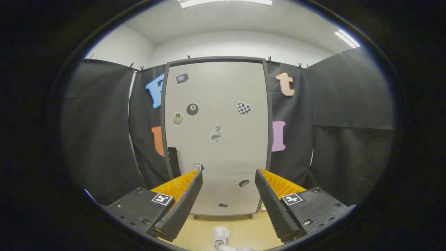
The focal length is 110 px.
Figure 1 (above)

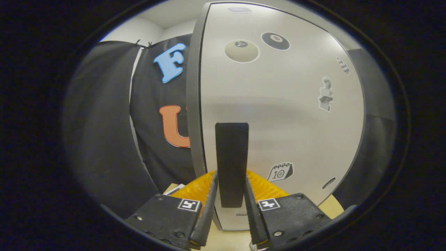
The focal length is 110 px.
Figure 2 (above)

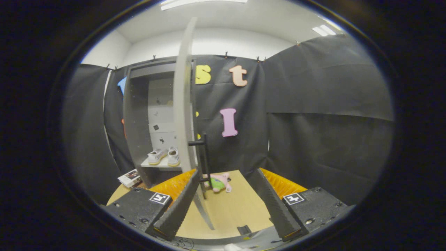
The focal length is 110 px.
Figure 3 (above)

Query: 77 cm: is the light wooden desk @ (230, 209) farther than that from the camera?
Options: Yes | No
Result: No
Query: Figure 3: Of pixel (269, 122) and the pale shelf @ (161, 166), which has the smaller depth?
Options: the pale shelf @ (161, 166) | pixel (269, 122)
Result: the pale shelf @ (161, 166)
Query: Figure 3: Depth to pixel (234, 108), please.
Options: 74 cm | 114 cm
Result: 114 cm
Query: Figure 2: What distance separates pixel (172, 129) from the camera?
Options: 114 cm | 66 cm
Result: 66 cm
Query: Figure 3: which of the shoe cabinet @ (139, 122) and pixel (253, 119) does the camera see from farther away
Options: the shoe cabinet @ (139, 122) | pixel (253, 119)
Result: pixel (253, 119)
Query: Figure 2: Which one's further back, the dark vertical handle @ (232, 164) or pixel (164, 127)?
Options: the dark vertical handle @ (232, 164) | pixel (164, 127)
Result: pixel (164, 127)
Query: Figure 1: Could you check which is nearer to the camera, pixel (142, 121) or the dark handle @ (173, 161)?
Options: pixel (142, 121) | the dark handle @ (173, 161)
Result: the dark handle @ (173, 161)
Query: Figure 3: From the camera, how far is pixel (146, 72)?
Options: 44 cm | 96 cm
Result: 44 cm
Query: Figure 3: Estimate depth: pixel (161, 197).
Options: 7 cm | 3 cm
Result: 7 cm
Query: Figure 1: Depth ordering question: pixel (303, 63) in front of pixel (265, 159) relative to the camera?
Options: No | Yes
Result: No
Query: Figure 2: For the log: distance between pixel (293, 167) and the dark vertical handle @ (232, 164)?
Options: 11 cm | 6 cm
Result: 11 cm
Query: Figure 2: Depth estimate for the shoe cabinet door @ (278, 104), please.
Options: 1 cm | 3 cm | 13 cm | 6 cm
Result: 13 cm
